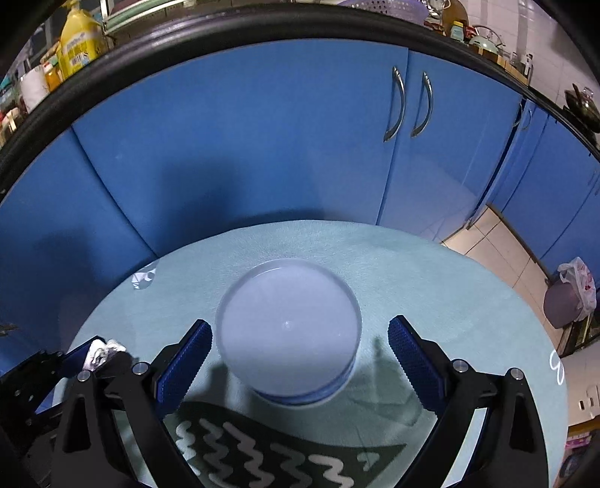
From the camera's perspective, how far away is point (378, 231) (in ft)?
0.669

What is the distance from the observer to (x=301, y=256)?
0.190m

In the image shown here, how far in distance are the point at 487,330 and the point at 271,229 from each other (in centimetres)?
21.3

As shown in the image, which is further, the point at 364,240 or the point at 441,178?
the point at 441,178

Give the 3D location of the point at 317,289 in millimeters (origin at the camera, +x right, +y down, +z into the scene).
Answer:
(9, 17, 113)

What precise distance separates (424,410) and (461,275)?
0.391 ft

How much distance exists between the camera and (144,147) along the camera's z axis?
15.2cm

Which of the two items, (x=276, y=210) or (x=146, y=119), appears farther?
(x=276, y=210)

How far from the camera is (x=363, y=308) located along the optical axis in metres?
0.159

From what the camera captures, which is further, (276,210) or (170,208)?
(276,210)

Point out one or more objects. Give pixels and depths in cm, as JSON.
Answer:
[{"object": "upturned blue paper cup", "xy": [289, 327], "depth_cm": 10.3}]

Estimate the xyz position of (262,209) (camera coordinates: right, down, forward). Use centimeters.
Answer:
(-4.6, -5.6, 27.8)

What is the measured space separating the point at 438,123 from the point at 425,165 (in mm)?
95

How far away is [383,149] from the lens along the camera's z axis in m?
0.296

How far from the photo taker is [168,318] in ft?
0.528

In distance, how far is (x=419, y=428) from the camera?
103 millimetres

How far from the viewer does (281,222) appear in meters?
0.218

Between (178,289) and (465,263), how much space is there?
259 millimetres
